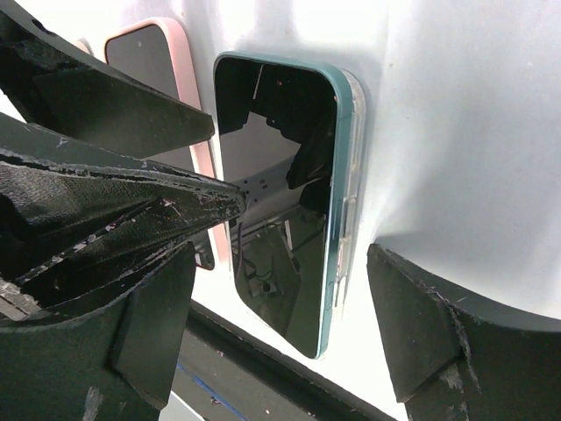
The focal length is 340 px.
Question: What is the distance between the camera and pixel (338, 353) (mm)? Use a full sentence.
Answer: In camera coordinates, pixel (338, 353) has a depth of 190 millimeters.

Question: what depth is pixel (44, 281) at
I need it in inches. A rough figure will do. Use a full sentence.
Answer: In this image, the depth of pixel (44, 281) is roughly 4 inches.

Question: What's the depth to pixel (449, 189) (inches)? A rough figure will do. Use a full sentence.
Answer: The range from the camera to pixel (449, 189) is 5 inches.

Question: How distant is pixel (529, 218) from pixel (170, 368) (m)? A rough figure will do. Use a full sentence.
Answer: The segment joining pixel (170, 368) and pixel (529, 218) has a length of 0.13 meters.

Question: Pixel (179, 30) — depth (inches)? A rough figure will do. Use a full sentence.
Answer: Pixel (179, 30) appears at a camera distance of 7 inches.

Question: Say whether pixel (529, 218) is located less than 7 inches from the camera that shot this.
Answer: yes

